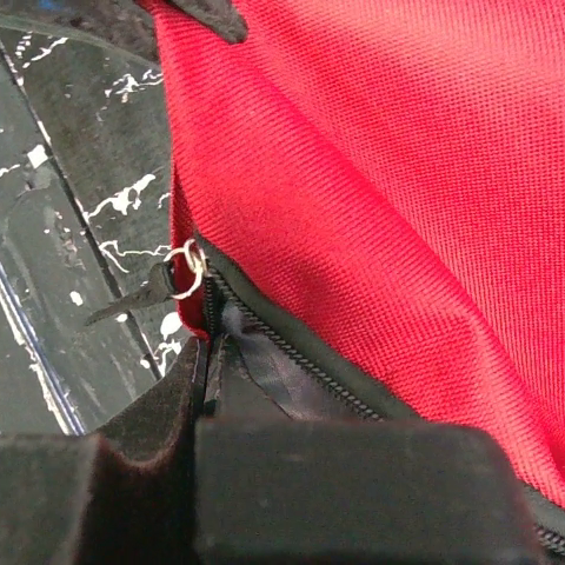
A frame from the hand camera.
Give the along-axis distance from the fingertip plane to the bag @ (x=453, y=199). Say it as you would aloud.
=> Two centimetres
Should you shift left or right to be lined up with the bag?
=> Right
